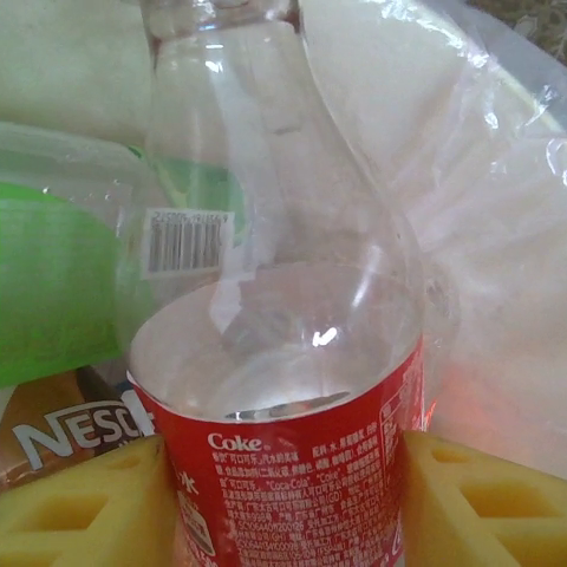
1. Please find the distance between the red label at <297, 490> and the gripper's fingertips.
approximately 2.0 cm
